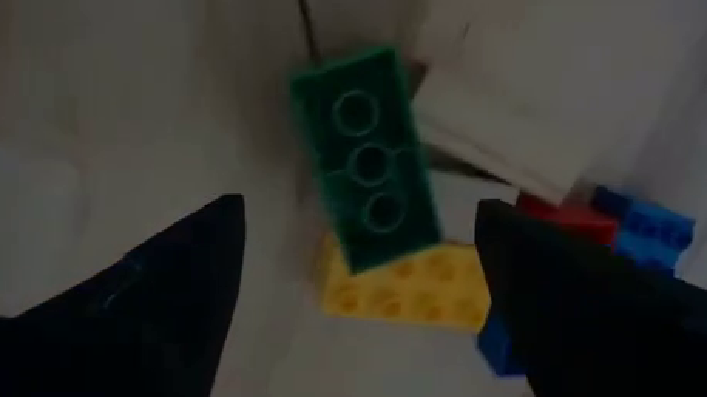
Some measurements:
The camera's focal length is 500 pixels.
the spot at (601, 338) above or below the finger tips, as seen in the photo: below
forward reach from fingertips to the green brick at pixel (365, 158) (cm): 3.9
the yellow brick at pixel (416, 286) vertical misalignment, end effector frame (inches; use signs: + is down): +2.3
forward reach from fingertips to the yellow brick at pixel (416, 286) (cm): 5.2
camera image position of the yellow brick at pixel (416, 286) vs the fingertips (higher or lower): lower
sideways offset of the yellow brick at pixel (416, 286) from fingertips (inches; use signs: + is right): +0.9
